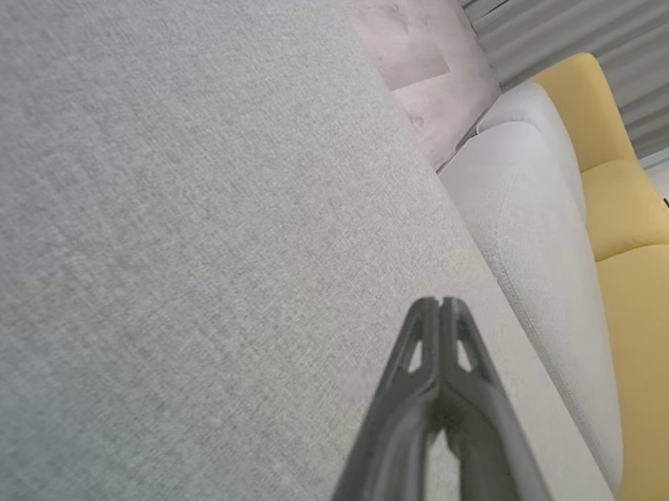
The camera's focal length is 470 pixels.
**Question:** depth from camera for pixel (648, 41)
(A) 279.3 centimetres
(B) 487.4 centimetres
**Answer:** (A)

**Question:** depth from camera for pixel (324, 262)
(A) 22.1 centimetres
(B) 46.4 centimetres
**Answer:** (A)

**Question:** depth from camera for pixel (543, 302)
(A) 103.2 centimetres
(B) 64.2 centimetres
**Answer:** (B)

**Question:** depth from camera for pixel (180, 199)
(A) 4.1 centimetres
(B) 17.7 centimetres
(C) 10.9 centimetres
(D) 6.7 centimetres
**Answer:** (B)

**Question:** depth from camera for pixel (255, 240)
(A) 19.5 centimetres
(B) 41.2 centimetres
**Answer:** (A)

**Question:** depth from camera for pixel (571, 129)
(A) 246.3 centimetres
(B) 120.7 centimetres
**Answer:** (A)

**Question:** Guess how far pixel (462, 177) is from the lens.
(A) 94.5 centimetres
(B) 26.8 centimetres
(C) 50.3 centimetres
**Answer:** (A)

